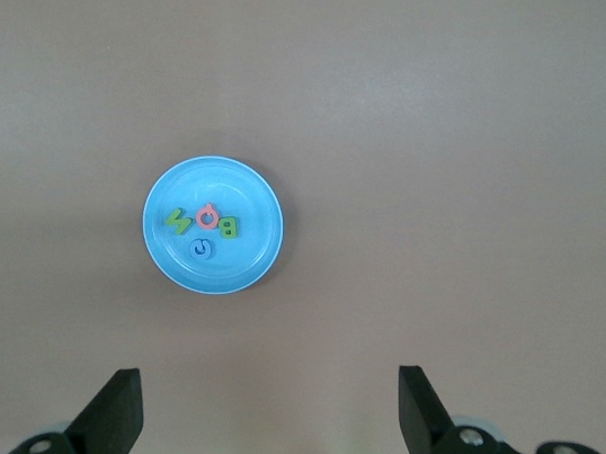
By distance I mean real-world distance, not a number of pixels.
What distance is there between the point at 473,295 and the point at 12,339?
2.331ft

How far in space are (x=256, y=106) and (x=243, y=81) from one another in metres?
0.04

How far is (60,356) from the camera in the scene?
2.224 ft

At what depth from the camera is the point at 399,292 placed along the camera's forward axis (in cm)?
65.3

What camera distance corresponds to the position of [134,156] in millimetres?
619

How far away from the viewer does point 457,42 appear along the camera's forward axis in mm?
586

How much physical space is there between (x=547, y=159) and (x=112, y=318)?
0.68m

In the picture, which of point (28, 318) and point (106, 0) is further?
point (28, 318)

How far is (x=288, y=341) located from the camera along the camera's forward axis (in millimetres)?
669

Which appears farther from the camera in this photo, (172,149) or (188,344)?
(188,344)

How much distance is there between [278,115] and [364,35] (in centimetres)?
15.9

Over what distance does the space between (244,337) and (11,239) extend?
1.245ft

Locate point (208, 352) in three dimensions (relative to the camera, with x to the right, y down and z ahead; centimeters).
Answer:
(-14.5, 19.2, 67.3)

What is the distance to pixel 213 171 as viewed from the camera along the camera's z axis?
2.018 feet

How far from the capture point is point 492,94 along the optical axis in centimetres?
59.8

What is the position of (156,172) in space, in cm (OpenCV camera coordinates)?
(-21.2, -7.8, 62.3)

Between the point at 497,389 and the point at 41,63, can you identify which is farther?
the point at 497,389

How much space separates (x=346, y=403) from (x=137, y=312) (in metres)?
0.35

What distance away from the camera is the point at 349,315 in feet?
2.17

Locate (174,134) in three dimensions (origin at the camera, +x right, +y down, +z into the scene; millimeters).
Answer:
(-183, -131, 612)

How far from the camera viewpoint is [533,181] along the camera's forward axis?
0.62 metres
